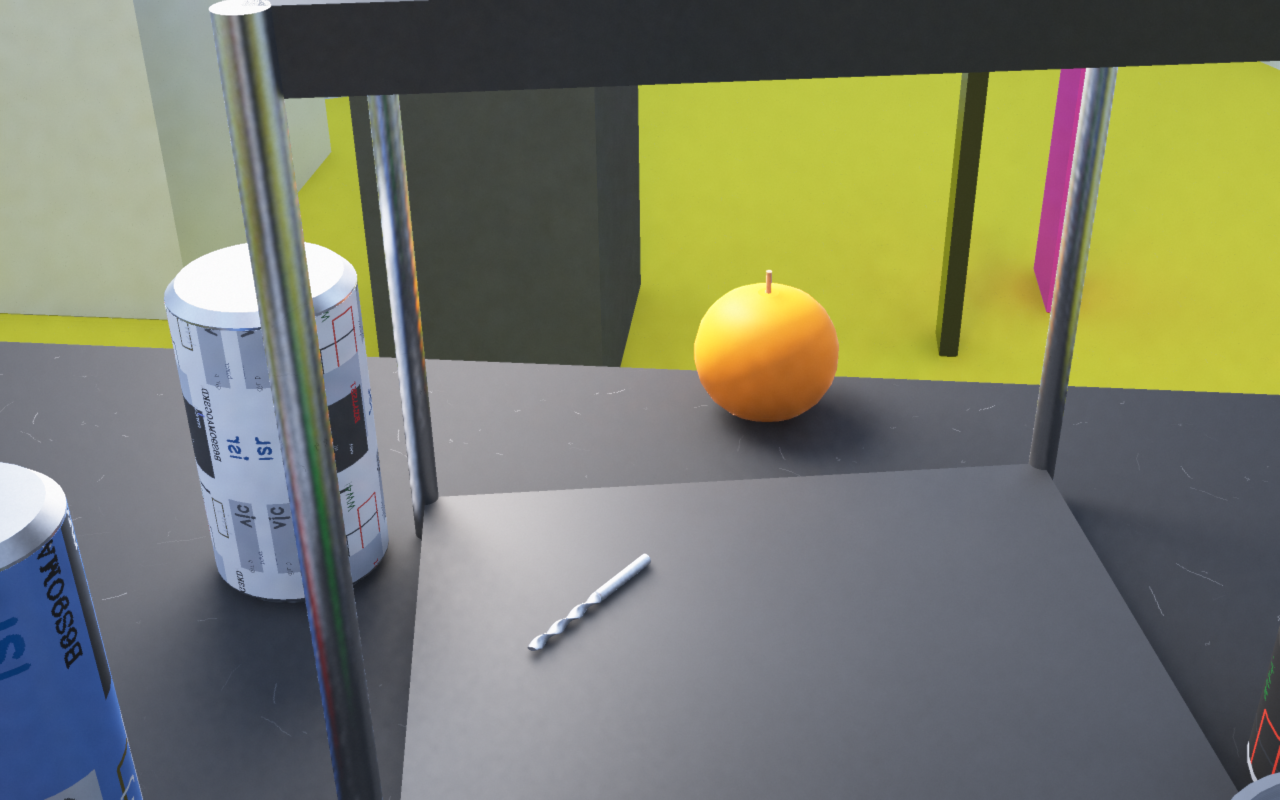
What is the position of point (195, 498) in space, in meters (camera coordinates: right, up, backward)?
(-0.185, -0.041, -0.604)

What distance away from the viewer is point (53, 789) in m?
0.381

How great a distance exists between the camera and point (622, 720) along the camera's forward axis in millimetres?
462

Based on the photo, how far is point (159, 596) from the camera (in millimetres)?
547

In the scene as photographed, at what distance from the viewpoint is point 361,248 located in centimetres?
295.6

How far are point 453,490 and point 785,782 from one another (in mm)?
223

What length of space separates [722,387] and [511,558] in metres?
0.139

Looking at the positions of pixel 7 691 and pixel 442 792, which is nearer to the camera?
pixel 7 691

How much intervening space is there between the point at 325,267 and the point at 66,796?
7.94 inches

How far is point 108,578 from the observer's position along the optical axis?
55.7 cm

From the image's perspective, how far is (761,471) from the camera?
2.022 ft

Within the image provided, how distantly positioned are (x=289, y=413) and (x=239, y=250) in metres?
0.254

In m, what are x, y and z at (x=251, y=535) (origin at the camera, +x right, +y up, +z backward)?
(-0.140, -0.049, -0.523)

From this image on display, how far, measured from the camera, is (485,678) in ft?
1.574

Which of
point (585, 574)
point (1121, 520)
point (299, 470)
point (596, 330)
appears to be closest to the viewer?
point (299, 470)

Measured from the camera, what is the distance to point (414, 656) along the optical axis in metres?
0.490

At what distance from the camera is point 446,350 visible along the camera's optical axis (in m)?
2.273

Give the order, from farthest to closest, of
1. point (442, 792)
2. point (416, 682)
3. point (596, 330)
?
point (596, 330) > point (416, 682) > point (442, 792)

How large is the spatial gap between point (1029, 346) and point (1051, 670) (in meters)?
2.157

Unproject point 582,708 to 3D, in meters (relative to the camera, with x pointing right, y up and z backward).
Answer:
(-0.019, -0.099, -0.467)

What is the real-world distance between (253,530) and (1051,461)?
31.2 centimetres

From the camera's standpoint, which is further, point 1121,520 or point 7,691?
point 1121,520
